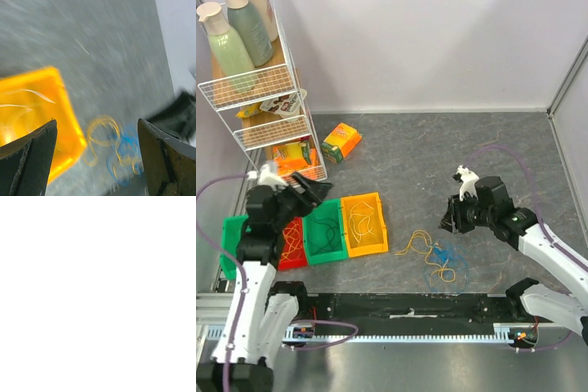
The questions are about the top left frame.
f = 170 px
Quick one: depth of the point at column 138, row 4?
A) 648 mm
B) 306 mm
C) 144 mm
A) 648 mm
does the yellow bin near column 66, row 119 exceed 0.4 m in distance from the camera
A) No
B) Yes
A) No
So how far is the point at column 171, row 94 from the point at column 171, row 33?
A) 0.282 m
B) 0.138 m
A) 0.282 m
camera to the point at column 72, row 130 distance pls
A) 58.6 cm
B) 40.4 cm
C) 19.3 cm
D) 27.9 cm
D) 27.9 cm
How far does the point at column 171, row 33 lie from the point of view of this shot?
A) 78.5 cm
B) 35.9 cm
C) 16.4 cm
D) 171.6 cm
A) 78.5 cm
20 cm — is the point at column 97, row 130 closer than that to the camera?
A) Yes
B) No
B) No
